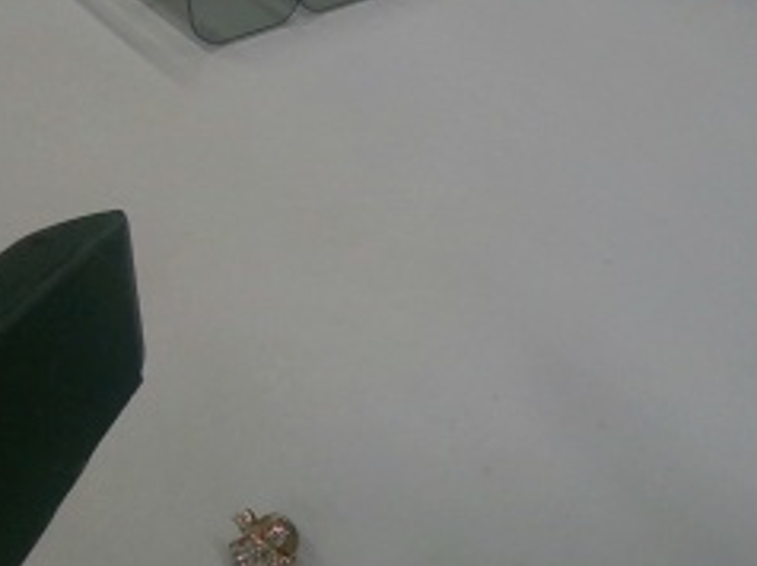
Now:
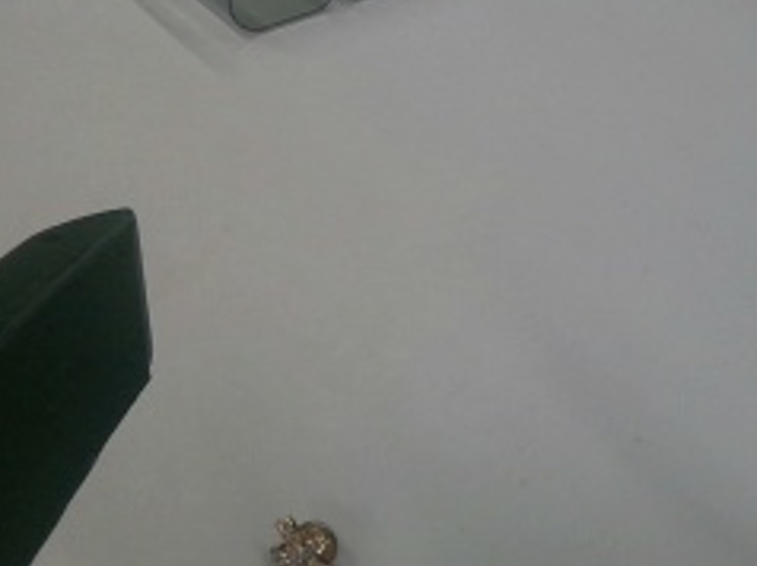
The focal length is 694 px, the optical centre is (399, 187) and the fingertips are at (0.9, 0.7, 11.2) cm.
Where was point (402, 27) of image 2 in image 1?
[364, 38]
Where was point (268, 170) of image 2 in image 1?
[232, 177]
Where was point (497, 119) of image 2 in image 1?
[461, 124]
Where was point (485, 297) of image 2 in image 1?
[454, 298]
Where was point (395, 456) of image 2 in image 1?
[360, 451]
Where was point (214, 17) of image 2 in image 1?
[176, 31]
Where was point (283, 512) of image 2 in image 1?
[242, 505]
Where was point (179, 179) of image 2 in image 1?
[142, 188]
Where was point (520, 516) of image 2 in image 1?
[490, 510]
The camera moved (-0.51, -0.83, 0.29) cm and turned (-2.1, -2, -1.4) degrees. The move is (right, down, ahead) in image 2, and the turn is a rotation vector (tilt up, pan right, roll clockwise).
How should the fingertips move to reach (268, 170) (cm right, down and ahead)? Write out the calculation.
Match in image 1: (232, 177)
Lens distortion: small
Without the rotation = (232, 177) rotated by (2.1, 2, 1.4) degrees = (258, 148)
Disparity in y = 148 - 170 = -22 px
Pixels from centre = 148 - 187 = -39 px
Depth = (focal length * move down - pixels from centre * move ahead) / disparity = (694 * (-0.83) - (-39) * 0.29) / (-22) = (-576.02 - (-11.31)) / (-22) = -564.71 / (-22) = 25.7 cm
Right of the camera = (x - centre x) * depth / focal length = (268 - 399) * 25.7 / 694 = -4.9 cm
Down from the camera = (y - centre y) * depth / focal length = (170 - 187) * 25.7 / 694 = -0.6 cm
From the fingertips = (right, down, depth) - fingertips = (-4.9, -0.6, 25.7) - (0.9, 0.7, 11.2) = (-5.8, -1.3, 14.5) cm
Between the fingers? no
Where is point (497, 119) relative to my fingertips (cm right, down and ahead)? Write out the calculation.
Match in image 1: (461, 124)
Lens distortion: small
Without the rotation = (461, 124) rotated by (2.1, 2, 1.4) degrees = (488, 100)
Disparity in y = 100 - 119 = -19 px
Pixels from centre = 100 - 187 = -87 px
Depth = (focal length * move down - pixels from centre * move ahead) / disparity = (694 * (-0.83) - (-87) * 0.29) / (-19) = (-576.02 - (-25.23)) / (-19) = -550.79 / (-19) = 29.0 cm
Right of the camera = (x - centre x) * depth / focal length = (497 - 399) * 29.0 / 694 = 4.1 cm
Down from the camera = (y - centre y) * depth / focal length = (119 - 187) * 29.0 / 694 = -2.8 cm
From the fingertips = (right, down, depth) - fingertips = (4.1, -2.8, 29.0) - (0.9, 0.7, 11.2) = (3.2, -3.5, 17.8) cm
Between the fingers? no
